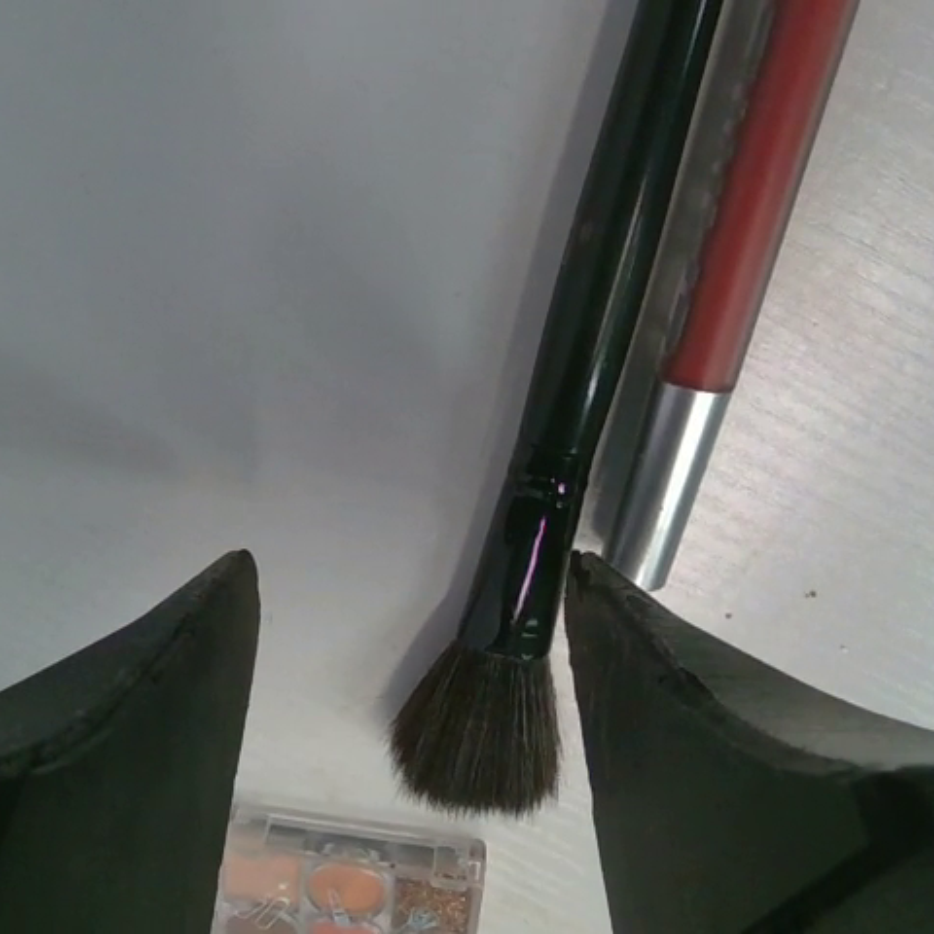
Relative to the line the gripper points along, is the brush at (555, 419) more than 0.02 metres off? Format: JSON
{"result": true}

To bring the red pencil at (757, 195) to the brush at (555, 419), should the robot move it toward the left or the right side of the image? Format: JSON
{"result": "left"}

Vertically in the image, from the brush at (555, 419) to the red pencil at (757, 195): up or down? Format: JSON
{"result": "up"}

